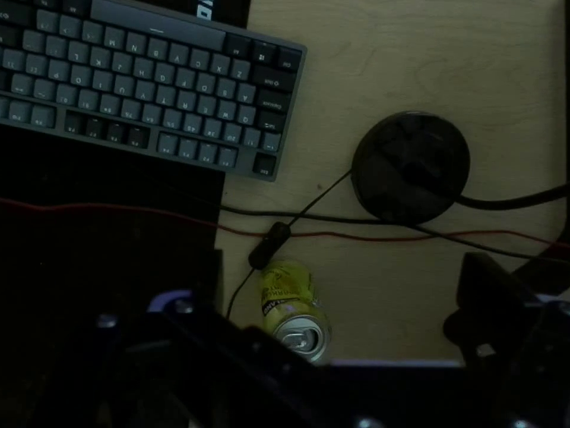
I want to know how far point (370, 91) is from the camera. (in mm) Answer in JSON. Answer: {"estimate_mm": 444}
Which is closer to where the photo was taken from, point (529, 151) or the can located at (290, 292)? Answer in JSON. Answer: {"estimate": "can located at (290, 292)"}
how far away is the inline switch located at (269, 245) from the camera in this shot
(in mm) Answer in JSON. Answer: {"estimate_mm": 467}
Which object, point (63, 40) or point (224, 222), has more distance to the camera? Answer in JSON. Answer: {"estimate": "point (224, 222)"}
Which object, point (317, 204) or point (252, 92), has more distance to the camera? Answer in JSON. Answer: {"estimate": "point (317, 204)"}
What's the depth of point (90, 96) in this frame in mm? Answer in JSON. Answer: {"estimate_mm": 383}
